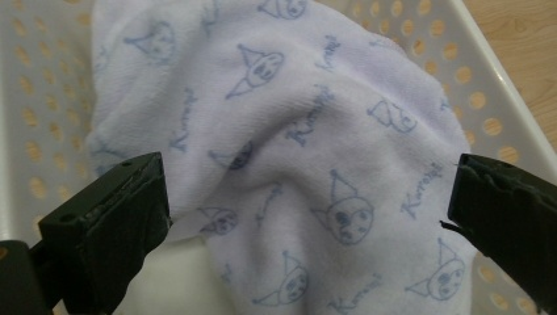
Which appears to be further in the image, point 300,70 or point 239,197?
point 239,197

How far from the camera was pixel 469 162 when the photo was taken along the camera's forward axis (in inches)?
3.12

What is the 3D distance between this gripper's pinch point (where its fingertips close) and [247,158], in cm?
2.6

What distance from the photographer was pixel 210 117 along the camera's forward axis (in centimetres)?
11.5

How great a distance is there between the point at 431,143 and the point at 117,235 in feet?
0.38

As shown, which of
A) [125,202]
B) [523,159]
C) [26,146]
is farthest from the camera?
[523,159]

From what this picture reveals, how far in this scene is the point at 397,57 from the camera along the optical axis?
132mm

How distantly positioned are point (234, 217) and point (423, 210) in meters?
0.09

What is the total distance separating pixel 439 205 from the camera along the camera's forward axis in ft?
0.40

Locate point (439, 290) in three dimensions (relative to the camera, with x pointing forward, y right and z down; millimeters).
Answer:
(126, 73, 60)

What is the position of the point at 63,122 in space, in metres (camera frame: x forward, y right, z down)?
(0.137, -0.104, -0.017)

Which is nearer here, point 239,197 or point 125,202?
point 125,202

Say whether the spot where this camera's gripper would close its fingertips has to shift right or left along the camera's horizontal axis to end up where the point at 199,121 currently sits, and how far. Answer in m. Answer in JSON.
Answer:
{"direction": "left", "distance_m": 0.042}

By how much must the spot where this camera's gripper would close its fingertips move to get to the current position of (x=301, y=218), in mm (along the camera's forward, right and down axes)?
(11, 0, 20)

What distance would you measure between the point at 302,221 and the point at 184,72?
7.8 cm

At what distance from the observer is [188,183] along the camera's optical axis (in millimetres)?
113

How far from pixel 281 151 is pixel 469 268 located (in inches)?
4.07

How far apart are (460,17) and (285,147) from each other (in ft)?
0.37

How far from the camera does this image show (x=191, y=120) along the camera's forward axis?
0.372 feet

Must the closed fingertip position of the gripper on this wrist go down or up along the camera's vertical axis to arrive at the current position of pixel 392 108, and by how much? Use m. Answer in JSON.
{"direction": "up", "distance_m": 0.026}

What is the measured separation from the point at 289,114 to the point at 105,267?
0.251 feet

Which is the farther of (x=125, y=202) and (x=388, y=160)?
(x=388, y=160)

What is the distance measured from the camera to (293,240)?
0.13 metres

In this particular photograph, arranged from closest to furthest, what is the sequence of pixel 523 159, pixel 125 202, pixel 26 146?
1. pixel 125 202
2. pixel 26 146
3. pixel 523 159

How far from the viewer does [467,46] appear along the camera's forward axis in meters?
0.14

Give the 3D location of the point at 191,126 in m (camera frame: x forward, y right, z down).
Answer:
(0.113, -0.034, -0.012)

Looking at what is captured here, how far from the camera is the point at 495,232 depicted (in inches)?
2.85
